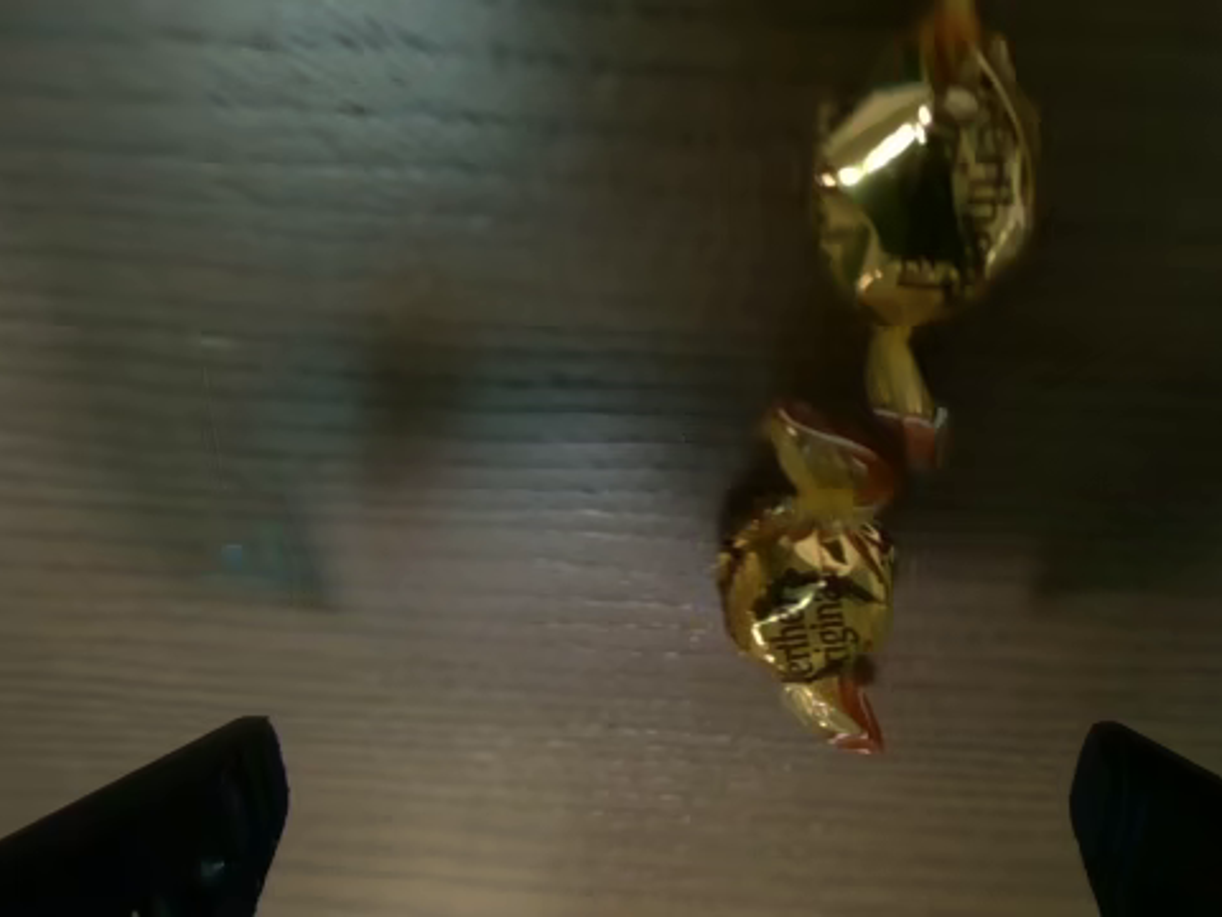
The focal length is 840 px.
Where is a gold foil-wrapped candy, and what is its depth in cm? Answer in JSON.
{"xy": [805, 559], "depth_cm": 9.8}
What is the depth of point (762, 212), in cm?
8.6
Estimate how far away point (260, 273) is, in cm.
8.8
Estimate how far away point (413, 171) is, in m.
0.084
